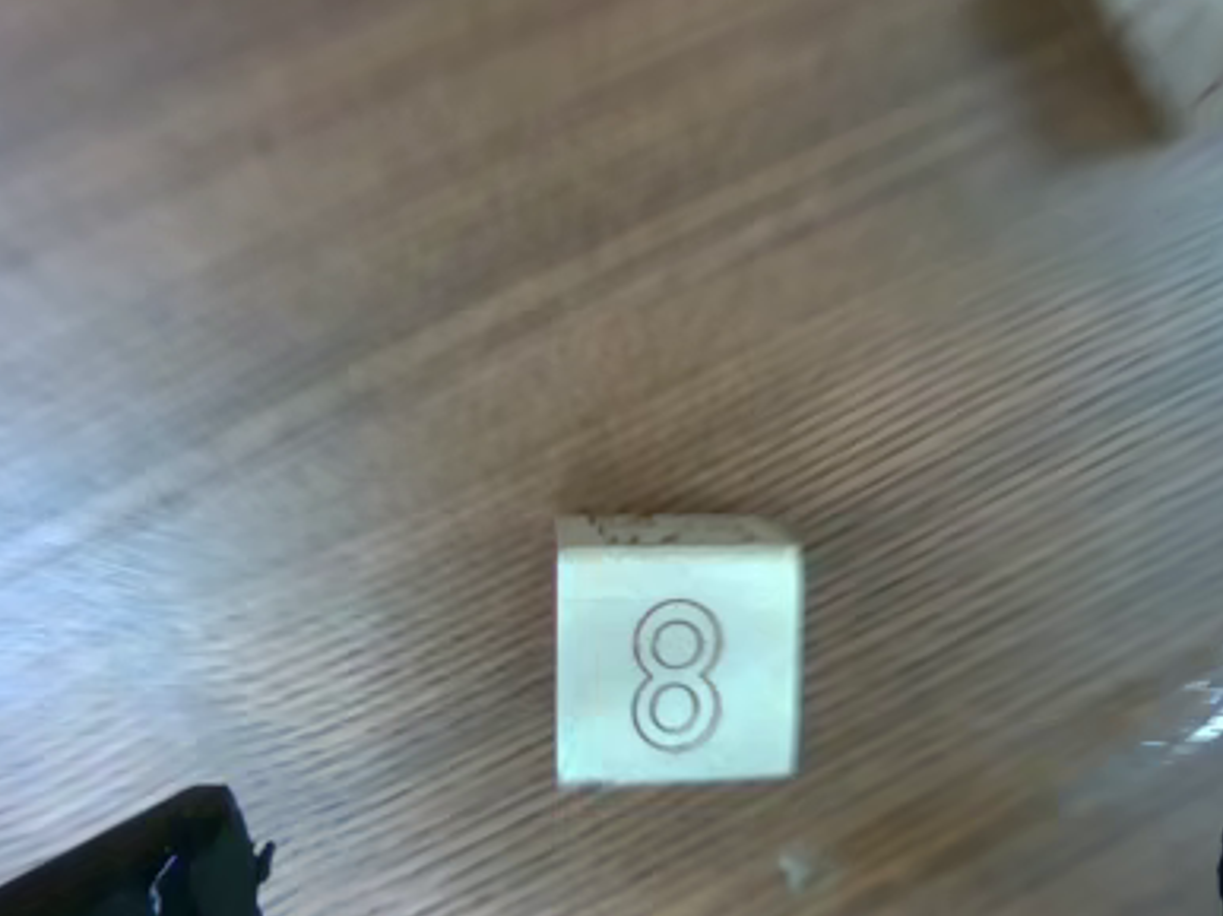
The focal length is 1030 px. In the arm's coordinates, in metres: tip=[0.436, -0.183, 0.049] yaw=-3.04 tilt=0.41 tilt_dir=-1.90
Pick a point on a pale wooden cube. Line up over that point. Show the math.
Pale wooden cube: pixel (679, 584)
Going straight down, the gripper lands at: (700, 720)
Error right in the image ~ -0.002 m
Error up in the image ~ 0.017 m
Image right, in the arm's axes = (cos(yaw), sin(yaw)) = (cos(-3.04), sin(-3.04)) = (-0.995, -0.101)
Image up, in the arm's axes = (-sin(yaw), cos(yaw)) = (0.101, -0.995)
Move = error right * image right + error up * image up = -0.002 * (-0.995, -0.101) + 0.017 * (0.101, -0.995) = (0.004, -0.017) m
Target = tip + move = (0.436, -0.183) + (0.004, -0.017) = (0.440, -0.200) m
Length of the move = sqrt(0.004**2 + (-0.017)**2) = 0.017 m
Already lined up (within 0.02 m)? 0.017 < 0.02, so yes
